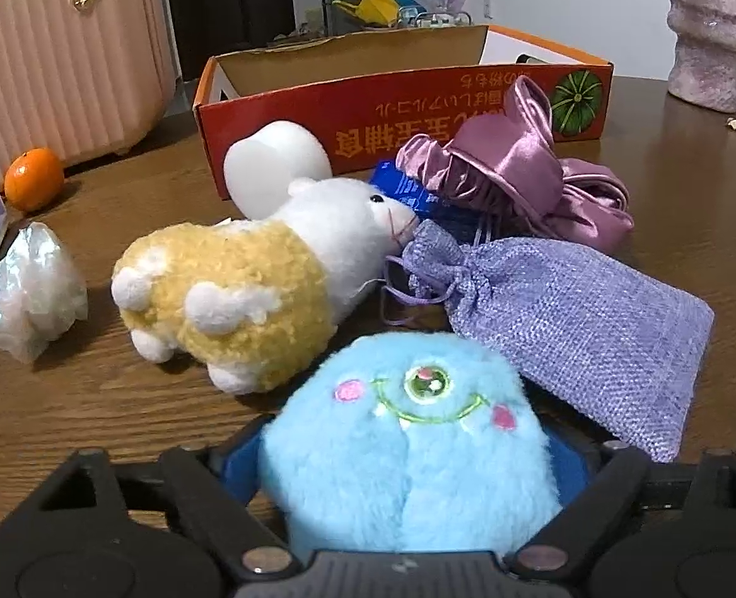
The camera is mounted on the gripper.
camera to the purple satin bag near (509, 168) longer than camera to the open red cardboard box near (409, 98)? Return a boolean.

False

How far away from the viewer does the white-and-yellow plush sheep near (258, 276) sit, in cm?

15.0 centimeters from the camera.

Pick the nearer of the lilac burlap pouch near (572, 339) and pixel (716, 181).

The lilac burlap pouch near (572, 339), by the look of it.

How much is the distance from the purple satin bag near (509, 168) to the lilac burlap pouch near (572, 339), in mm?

66 millimeters

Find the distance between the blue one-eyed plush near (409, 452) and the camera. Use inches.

The depth is 4.5 inches.

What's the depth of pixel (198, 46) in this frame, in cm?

Roughly 391.2 centimeters.

